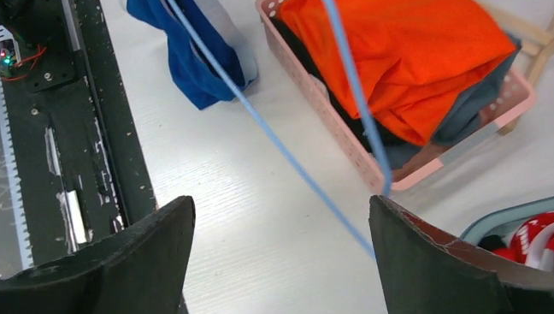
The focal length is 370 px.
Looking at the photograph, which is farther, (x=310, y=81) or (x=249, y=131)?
(x=249, y=131)

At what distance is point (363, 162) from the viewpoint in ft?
1.36

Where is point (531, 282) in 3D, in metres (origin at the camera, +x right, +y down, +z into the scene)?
(0.043, 0.021, 0.061)

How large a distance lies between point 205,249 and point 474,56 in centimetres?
37.8

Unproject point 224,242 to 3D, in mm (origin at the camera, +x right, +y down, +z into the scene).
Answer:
(-64, 105, 455)

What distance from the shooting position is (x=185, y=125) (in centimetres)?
50.5

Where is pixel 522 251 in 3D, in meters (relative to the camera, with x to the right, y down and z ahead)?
(0.244, 0.094, 0.358)

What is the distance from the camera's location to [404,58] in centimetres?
41.1

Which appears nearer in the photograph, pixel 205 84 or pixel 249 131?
pixel 205 84

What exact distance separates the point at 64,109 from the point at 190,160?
194mm

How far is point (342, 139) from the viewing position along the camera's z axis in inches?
17.59

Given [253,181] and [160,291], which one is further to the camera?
[253,181]

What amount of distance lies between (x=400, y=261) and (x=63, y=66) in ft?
1.84

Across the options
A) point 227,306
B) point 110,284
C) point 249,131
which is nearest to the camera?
point 110,284

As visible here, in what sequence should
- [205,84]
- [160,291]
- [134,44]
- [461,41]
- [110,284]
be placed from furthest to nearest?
[134,44], [205,84], [461,41], [160,291], [110,284]

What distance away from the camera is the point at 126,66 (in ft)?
1.76

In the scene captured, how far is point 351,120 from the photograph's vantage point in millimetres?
420

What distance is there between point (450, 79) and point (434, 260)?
389 mm

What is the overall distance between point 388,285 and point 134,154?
0.45 metres

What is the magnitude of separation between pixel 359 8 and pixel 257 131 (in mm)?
197

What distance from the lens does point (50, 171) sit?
19.03 inches

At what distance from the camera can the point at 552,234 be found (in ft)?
1.13

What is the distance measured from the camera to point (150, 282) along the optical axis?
101 mm
